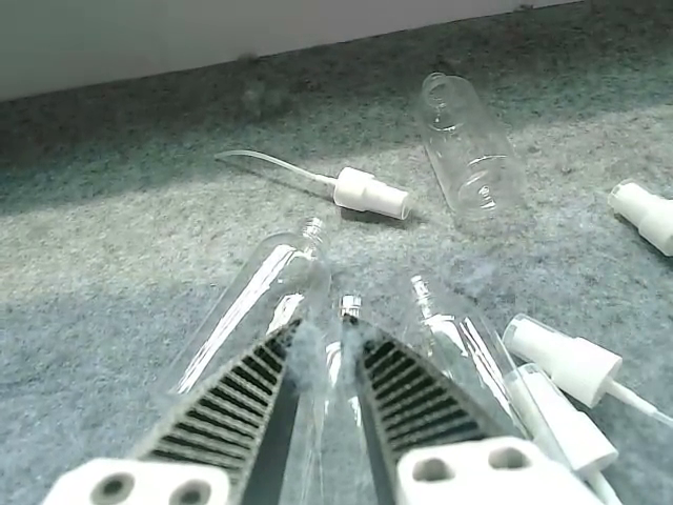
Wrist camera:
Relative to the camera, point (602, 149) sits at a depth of 293 mm.
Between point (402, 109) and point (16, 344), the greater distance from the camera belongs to point (402, 109).
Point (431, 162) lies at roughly 305 mm from the camera.
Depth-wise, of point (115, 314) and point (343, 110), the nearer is point (115, 314).
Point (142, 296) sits 260 mm from the camera.
